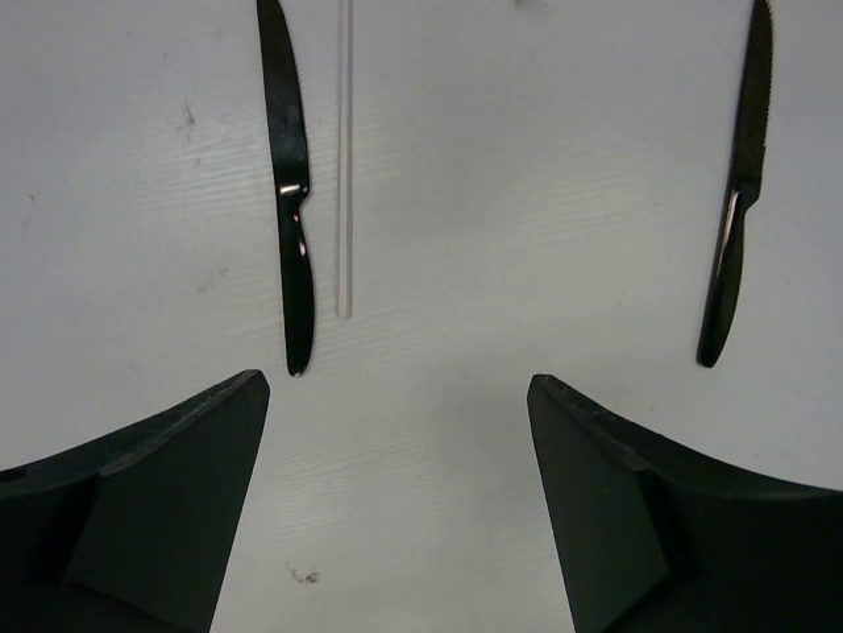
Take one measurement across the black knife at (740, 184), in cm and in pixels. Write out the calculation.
True size ~ 2.0 cm
Opposite edges: (727, 182), (761, 187)
Size in the image = sqrt((761 - 727)**2 + (187 - 182)**2) = 34 px
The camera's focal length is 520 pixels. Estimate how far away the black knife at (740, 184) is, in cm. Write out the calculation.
Depth = focal length * true size / size in the image = 520 * 2.0 / 34 = 30.6 cm
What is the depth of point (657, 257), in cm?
30.0
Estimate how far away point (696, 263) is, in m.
0.302
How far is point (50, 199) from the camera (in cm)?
27.3
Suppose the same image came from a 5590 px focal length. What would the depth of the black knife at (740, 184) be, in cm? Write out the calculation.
Depth = focal length * true size / size in the image = 5590 * 2.0 / 34 = 328.8 cm
